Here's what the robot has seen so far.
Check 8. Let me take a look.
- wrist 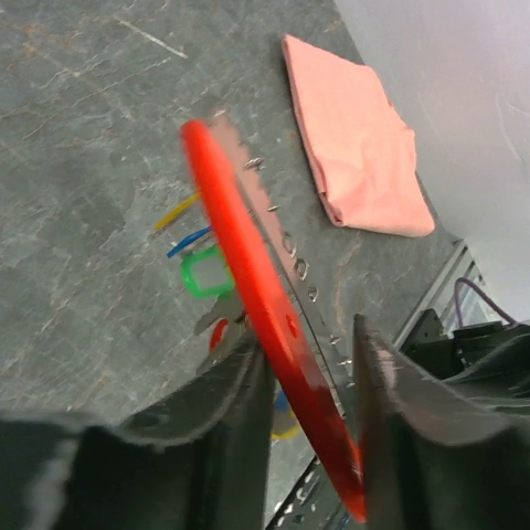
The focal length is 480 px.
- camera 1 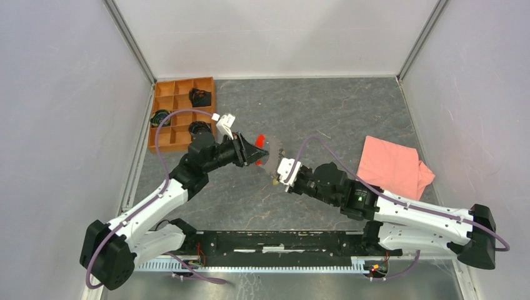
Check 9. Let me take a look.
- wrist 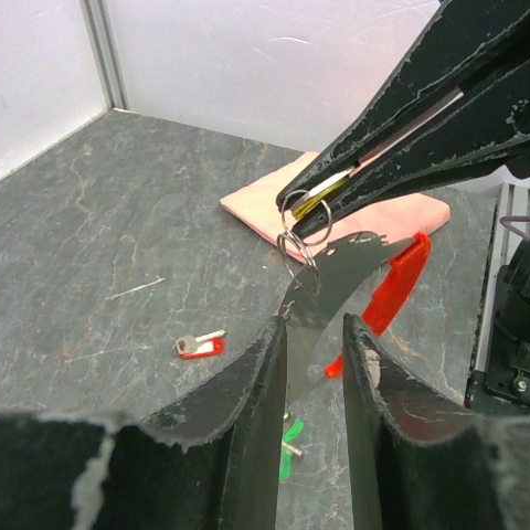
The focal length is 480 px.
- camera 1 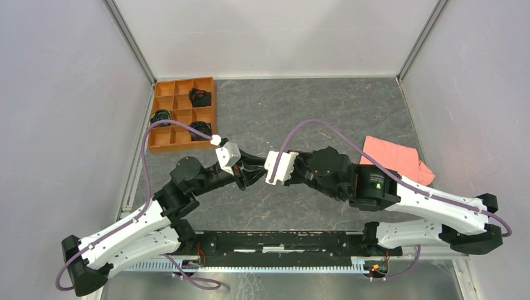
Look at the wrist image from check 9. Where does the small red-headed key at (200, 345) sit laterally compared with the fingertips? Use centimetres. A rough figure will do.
The side-to-side move that centers the gripper on the small red-headed key at (200, 345) is 12 cm left.
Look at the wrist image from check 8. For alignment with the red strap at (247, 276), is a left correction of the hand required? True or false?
True
